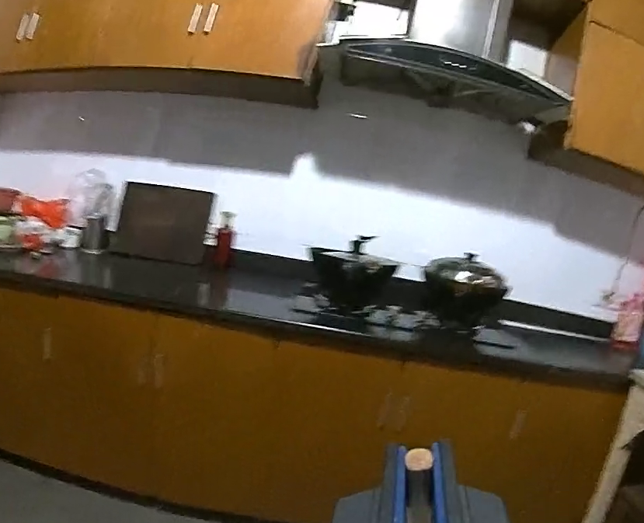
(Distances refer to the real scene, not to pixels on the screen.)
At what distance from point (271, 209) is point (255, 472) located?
1017mm

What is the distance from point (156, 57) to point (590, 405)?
1942 millimetres

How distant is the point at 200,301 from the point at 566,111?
1393mm

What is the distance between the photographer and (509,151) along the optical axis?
1.875 m

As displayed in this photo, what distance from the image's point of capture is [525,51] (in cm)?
183.3

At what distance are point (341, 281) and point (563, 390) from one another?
0.821 metres

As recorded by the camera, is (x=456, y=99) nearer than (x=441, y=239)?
Yes

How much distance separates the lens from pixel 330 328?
1.389 metres

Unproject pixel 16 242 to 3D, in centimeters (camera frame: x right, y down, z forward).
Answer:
(-134.6, -14.2, 177.8)

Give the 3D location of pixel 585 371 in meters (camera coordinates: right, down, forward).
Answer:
(0.854, 0.343, 1.354)

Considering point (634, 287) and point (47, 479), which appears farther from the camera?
point (634, 287)

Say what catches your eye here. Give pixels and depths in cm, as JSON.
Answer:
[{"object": "black counter", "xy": [234, 291], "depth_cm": 161.8}]

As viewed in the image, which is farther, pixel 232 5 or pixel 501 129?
pixel 501 129

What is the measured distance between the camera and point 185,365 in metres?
1.416

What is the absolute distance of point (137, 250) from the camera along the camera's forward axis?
6.275 feet

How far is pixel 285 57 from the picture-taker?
1.519m

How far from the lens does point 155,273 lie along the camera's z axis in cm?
169.9

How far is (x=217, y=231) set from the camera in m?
1.922
